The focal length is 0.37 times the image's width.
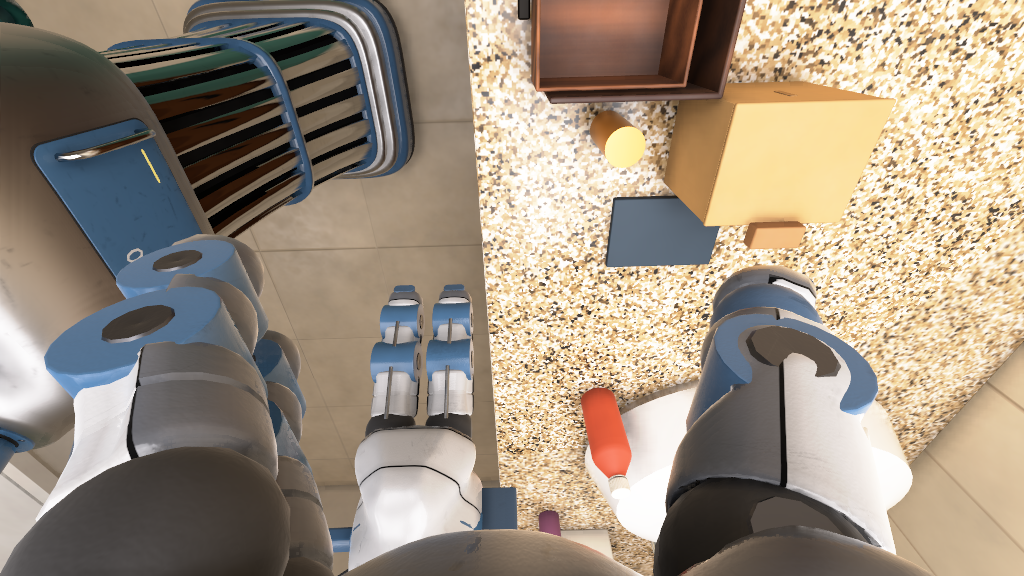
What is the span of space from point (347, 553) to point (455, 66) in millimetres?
2384

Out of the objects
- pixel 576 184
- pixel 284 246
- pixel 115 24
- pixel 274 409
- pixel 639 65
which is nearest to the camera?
pixel 274 409

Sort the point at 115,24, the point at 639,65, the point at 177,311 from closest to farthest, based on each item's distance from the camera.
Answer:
the point at 177,311 < the point at 639,65 < the point at 115,24

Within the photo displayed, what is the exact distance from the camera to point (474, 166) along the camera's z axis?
1367mm

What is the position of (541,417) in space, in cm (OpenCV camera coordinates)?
(5.0, 22.1, 67.9)

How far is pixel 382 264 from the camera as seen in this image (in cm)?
157.7

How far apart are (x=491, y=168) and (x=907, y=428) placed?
869mm

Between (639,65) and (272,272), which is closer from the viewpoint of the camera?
(639,65)

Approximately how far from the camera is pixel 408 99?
1.194 m

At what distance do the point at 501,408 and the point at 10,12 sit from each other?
173.7 centimetres

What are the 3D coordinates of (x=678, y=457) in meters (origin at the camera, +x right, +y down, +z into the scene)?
(0.029, 0.029, 0.068)

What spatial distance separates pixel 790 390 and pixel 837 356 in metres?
0.017

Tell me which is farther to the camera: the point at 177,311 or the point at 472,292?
the point at 472,292

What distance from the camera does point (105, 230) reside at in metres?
0.380

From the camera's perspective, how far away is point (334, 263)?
1571mm

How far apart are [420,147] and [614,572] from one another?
1.419 metres

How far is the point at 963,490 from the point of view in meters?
0.684

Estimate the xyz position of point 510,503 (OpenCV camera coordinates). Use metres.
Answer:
(-0.001, 0.112, 0.207)

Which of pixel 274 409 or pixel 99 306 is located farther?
pixel 99 306

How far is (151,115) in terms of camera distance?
1.462ft

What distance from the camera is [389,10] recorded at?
111.9cm

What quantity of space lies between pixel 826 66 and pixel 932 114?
0.456 feet

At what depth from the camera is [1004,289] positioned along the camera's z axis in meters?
0.545
